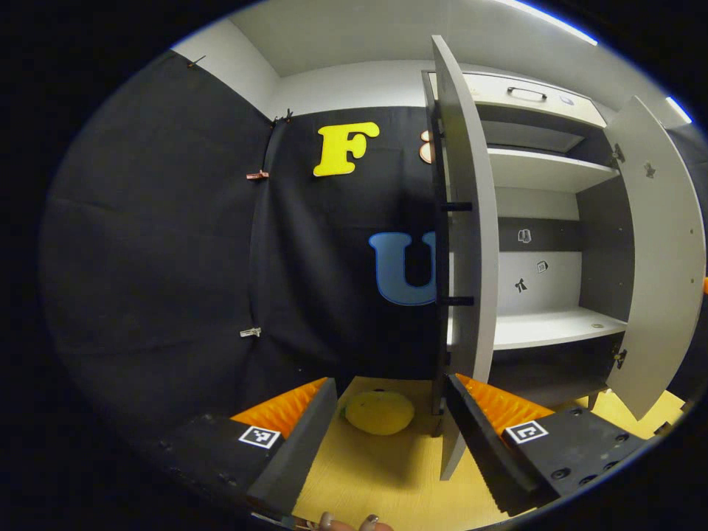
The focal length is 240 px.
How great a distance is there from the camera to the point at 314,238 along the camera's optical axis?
916 millimetres

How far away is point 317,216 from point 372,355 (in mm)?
695

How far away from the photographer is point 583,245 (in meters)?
0.474

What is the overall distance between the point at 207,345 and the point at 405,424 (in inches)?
27.29

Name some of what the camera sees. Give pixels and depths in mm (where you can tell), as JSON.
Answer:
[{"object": "open cabinet", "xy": [543, 221], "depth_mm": 528}, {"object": "wooden tabletop", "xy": [388, 472]}]

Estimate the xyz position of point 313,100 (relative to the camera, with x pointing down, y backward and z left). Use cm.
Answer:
(-98.6, -94.5, 25.3)

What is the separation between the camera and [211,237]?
2.287 ft

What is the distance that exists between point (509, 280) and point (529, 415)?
2.119 ft

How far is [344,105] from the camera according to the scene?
92.3 centimetres

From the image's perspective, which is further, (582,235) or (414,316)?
(414,316)

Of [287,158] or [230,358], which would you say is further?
[287,158]

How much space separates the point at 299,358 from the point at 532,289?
0.943 meters

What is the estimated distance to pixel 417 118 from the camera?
87.3cm

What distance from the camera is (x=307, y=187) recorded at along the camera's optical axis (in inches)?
36.29

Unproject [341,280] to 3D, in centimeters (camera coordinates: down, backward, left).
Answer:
(6.8, -93.0, 4.9)

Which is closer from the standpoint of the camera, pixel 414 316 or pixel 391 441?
pixel 391 441

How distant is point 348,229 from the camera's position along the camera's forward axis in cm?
92.4

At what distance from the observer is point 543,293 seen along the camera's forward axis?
53.8cm
